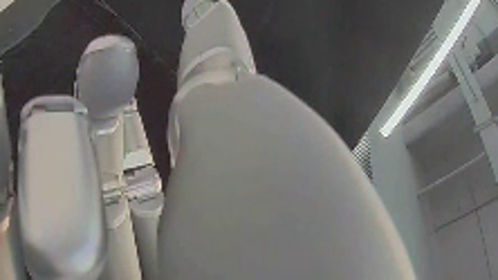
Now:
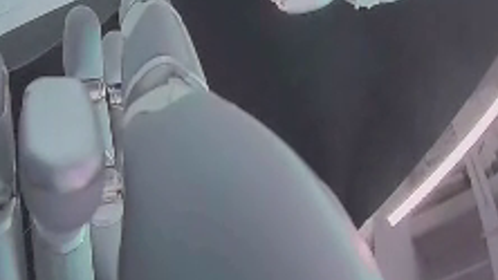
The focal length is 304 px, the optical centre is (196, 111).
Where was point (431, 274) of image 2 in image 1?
[429, 176]
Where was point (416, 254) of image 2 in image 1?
[412, 160]
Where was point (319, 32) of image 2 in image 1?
out of view
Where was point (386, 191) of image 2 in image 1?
[376, 105]
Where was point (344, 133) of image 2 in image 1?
[323, 59]
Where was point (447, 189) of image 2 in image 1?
[434, 90]
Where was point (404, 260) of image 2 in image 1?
[402, 168]
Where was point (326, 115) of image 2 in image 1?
[301, 45]
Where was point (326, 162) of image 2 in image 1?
[309, 92]
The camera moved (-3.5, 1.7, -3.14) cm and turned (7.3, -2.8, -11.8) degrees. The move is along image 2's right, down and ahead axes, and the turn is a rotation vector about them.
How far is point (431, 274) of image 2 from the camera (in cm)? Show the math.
In image 1: (429, 176)
Lens distortion: too large to triangulate
Depth by eye ≈ 214.0 cm
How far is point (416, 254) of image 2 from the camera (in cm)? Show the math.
In image 1: (412, 160)
Lens distortion: too large to triangulate
Depth by eye ≈ 235.0 cm
